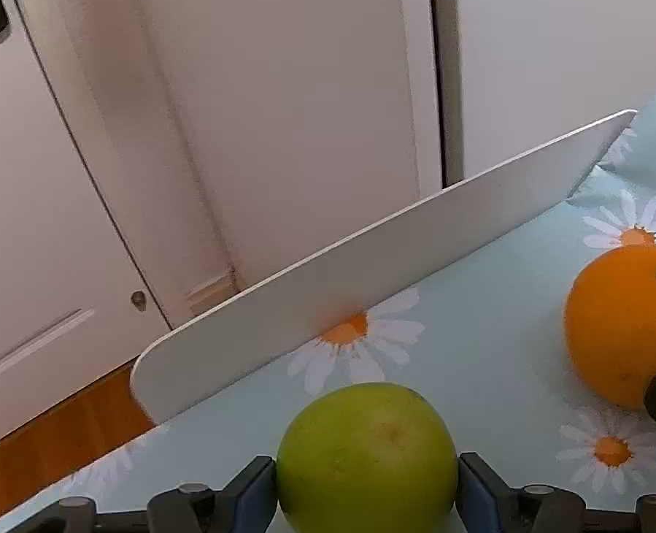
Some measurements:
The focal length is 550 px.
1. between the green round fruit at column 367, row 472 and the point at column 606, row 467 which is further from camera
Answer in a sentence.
Looking at the green round fruit at column 367, row 472 and the point at column 606, row 467, the one further back is the point at column 606, row 467.
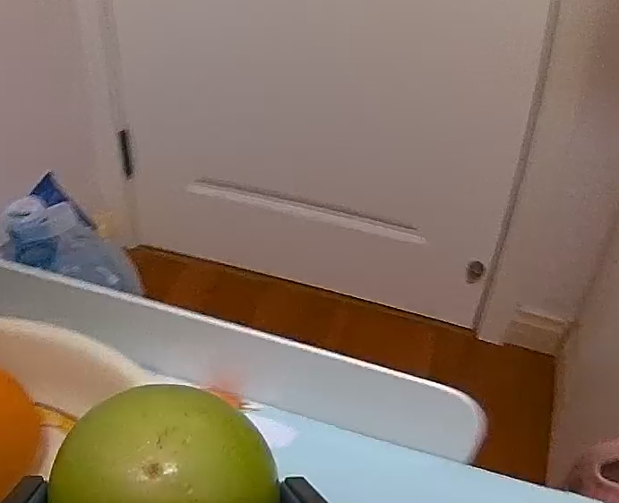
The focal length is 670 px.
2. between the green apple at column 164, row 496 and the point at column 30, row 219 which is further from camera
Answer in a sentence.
Looking at the green apple at column 164, row 496 and the point at column 30, row 219, the one further back is the point at column 30, row 219.
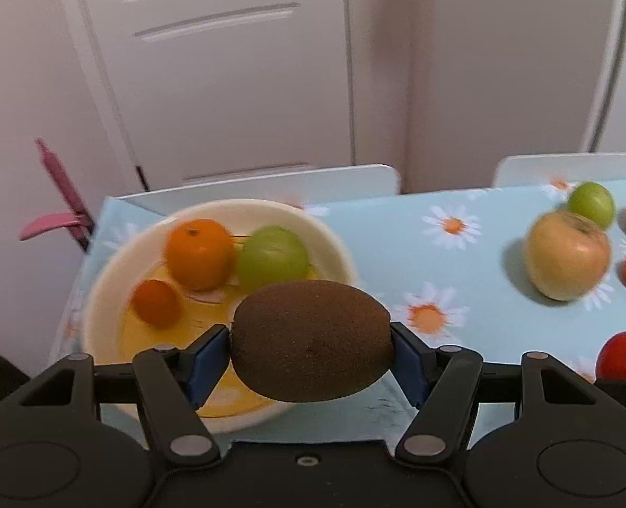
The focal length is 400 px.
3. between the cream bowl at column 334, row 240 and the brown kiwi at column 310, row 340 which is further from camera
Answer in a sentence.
Looking at the cream bowl at column 334, row 240 and the brown kiwi at column 310, row 340, the one further back is the cream bowl.
